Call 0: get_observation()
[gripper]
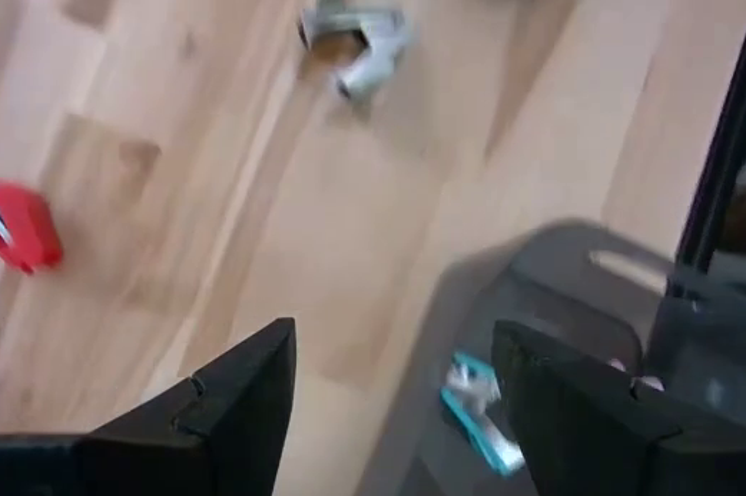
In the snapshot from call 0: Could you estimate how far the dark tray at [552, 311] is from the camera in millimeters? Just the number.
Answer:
259
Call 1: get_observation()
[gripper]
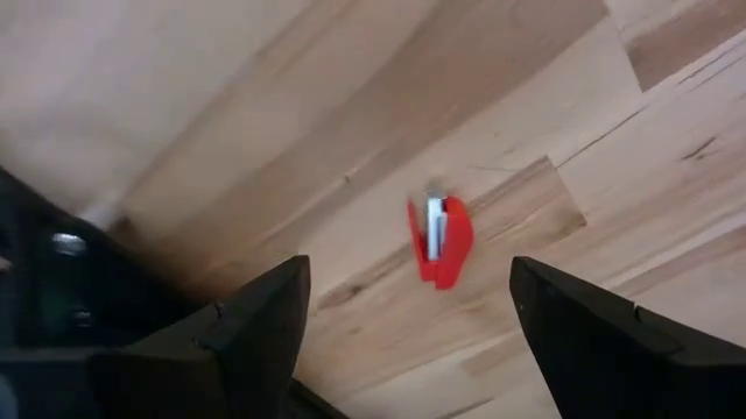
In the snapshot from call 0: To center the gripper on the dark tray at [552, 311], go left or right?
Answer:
right
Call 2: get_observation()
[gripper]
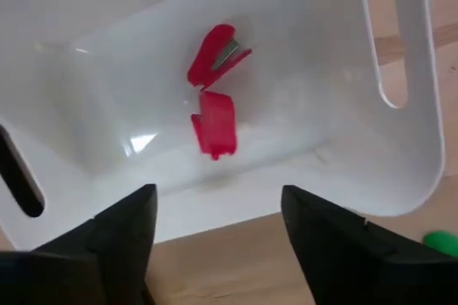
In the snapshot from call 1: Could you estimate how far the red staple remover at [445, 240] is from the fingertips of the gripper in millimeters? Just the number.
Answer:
65
